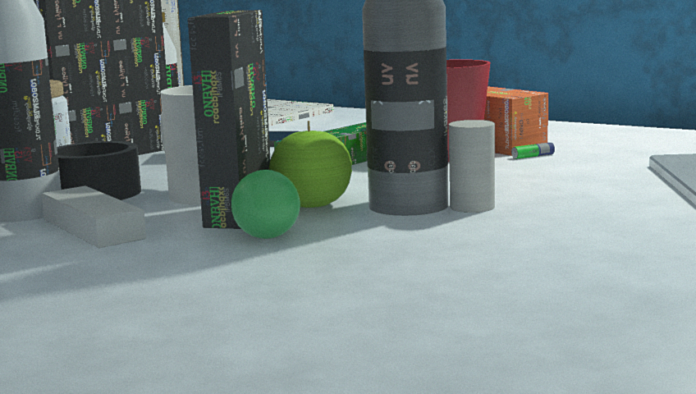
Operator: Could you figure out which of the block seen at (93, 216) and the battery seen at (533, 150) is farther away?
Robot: battery
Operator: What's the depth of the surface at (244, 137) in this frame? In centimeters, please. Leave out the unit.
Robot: 93.7
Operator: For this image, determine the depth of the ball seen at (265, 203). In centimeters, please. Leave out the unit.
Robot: 87.0
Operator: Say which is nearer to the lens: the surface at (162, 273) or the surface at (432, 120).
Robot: surface at (162, 273)
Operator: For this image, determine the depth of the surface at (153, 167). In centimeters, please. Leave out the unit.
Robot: 122.5
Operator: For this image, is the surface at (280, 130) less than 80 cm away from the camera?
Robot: No
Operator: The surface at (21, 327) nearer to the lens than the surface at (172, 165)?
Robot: Yes
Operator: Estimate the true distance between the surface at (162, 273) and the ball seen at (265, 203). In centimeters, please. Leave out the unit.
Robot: 10.8
